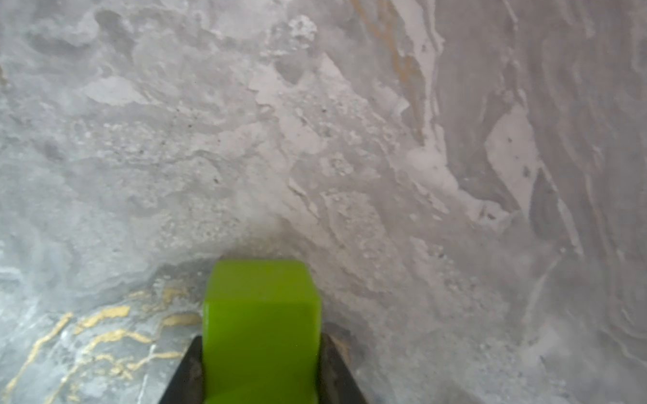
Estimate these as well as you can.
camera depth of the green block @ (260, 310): 7.8cm
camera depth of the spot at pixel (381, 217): 12.0cm
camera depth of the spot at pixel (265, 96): 10.3cm
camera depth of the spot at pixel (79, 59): 8.4cm
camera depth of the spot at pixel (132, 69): 8.9cm
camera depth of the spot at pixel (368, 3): 10.8cm
